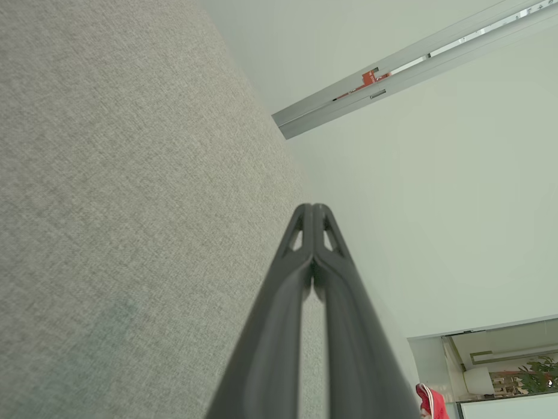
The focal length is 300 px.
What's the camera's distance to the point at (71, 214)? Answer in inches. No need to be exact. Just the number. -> 6
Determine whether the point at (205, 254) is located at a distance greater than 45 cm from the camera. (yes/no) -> No
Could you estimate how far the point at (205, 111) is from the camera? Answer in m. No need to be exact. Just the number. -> 0.25
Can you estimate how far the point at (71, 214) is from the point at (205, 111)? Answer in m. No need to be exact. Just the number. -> 0.14
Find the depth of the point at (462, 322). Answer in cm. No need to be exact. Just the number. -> 104
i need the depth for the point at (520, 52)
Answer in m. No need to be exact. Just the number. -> 0.50
